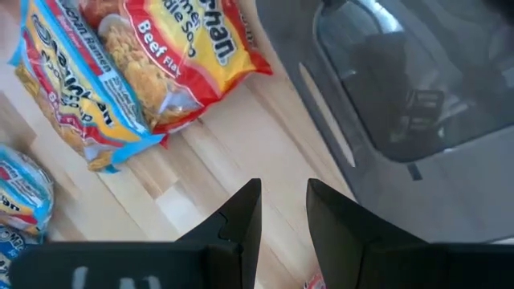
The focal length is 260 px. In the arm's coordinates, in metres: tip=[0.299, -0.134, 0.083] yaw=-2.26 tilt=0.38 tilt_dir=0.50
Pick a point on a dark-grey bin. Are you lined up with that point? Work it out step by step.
Dark-grey bin: at (401, 88)
Spot straight below the gripper: (317, 145)
Error right in the image ≈ 0.052 m
Error up in the image ≈ 0.041 m
Image right, in the arm's axes = (cos(yaw), sin(yaw)) = (cos(-2.26), sin(-2.26)) = (-0.636, -0.772)
Image up, in the arm's axes = (-sin(yaw), cos(yaw)) = (0.772, -0.636)
Move = error right × image right + error up × image up = 0.052 × (-0.636, -0.772) + 0.041 × (0.772, -0.636) = (-0.001, -0.066) m
Target = tip + move = (0.299, -0.134) + (-0.001, -0.066) = (0.298, -0.200) m
Length of the move = √((-0.001)² + (-0.066)²) = 0.066 m
Lined up (within 0.02 m)? 0.066 ≥ 0.02, so no
